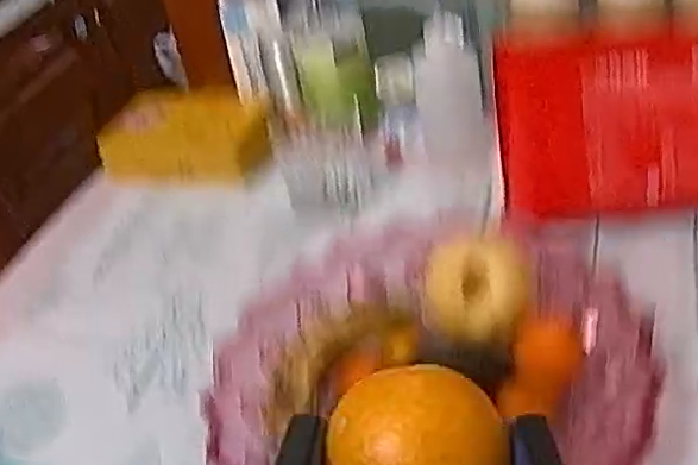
To bring the apple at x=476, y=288 to the middle of the view, should the image content be dragged right or left?
(1) left
(2) right
1
Which side should I shove the apple from, right or left, so it slides out of the frame across the more distant side edge?
(1) left
(2) right
2
